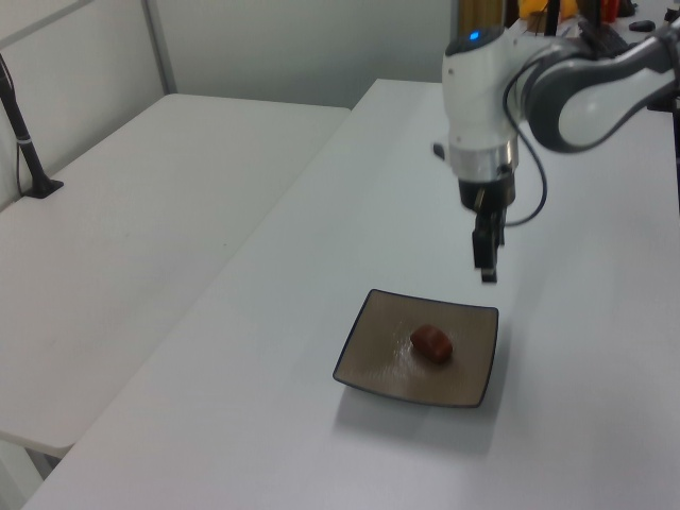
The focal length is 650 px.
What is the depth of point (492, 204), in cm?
86.4
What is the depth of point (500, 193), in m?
0.857
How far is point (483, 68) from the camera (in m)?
0.751
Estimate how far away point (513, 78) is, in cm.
78.0
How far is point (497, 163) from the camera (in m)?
0.821
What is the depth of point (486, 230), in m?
0.871
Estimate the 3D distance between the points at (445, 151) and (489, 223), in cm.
11.4
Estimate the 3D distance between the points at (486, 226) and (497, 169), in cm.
8.8
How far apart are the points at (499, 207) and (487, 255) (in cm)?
6.6
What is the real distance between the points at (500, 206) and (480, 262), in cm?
8.2
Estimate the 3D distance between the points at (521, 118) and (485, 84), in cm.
8.6
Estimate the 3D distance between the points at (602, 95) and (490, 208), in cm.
22.3
